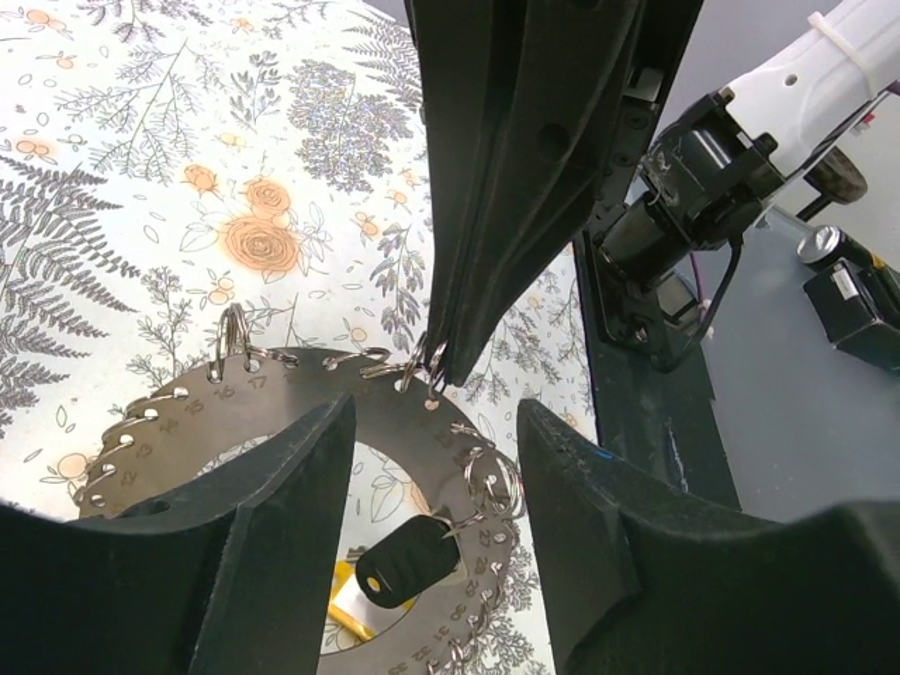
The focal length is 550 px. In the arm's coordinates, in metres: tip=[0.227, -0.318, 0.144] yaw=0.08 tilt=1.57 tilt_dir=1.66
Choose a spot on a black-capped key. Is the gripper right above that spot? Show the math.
Black-capped key: pixel (416, 554)
Where the gripper would land: (390, 458)
Gap right in the picture: about 0.017 m
Gap up in the picture: about -0.022 m
Picture right, in the arm's axes = (cos(yaw), sin(yaw)) = (cos(0.08), sin(0.08)) = (0.997, 0.080)
Picture up, in the arm's axes = (-sin(yaw), cos(yaw)) = (-0.080, 0.997)
Move = gap right * picture right + gap up * picture up = 0.017 * (0.997, 0.080) + (-0.022) * (-0.080, 0.997) = (0.019, -0.021) m
New position = tip + move = (0.227, -0.318) + (0.019, -0.021) = (0.246, -0.339) m
Distance to move = sqrt(0.019^2 + (-0.021)^2) = 0.028 m
Lined up (within 0.02 m)? 0.028 >= 0.02, so no
